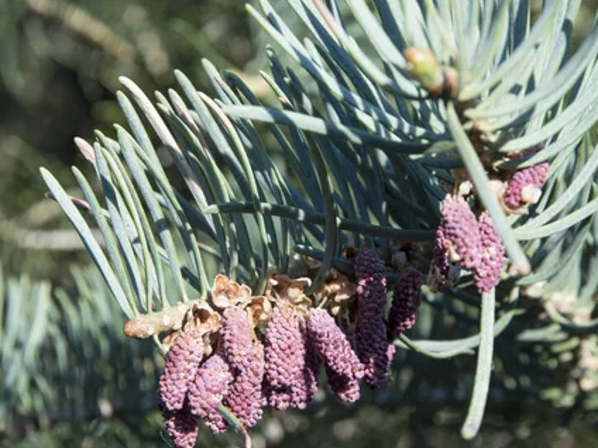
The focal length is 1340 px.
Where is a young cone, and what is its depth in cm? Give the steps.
Pixel: (285, 361)
Edge pixels: (282, 305), (288, 406)
Size in the image = sqrt((288 - 282)^2 + (406 - 305)^2) = 101 px
Actual size ≈ 1.8 cm
Depth = focal length * actual size / size in the image = 1340 * 1.8 / 101 = 23.9 cm
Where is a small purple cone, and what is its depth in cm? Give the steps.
Pixel: (371, 317)
Edge pixels: (368, 250), (375, 388)
Size in the image = sqrt((375 - 368)^2 + (388 - 250)^2) = 138 px
Actual size ≈ 2.5 cm
Depth = focal length * actual size / size in the image = 1340 * 2.5 / 138 = 24.3 cm
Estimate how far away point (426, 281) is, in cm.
24.3
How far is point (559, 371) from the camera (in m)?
0.316
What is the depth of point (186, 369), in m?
0.230
